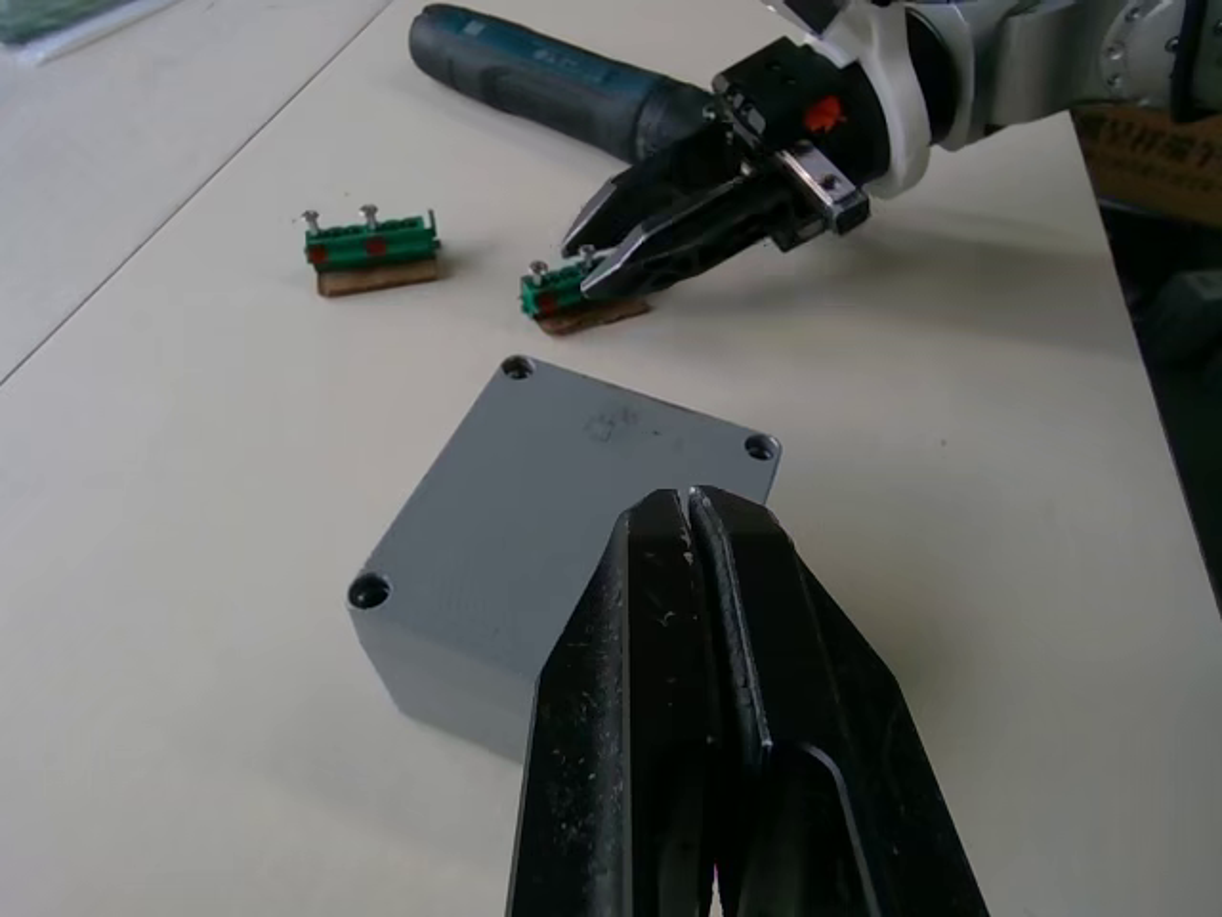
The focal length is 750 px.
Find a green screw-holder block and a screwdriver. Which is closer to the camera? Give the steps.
Green screw-holder block: pixel (358, 247), depth ≈ 27.4 cm
Screwdriver: pixel (625, 109), depth ≈ 30.9 cm
Depths: 27.4 < 30.9
Closer to the camera: green screw-holder block
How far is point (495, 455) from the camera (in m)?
0.167
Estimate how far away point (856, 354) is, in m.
0.257
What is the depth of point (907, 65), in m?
0.225
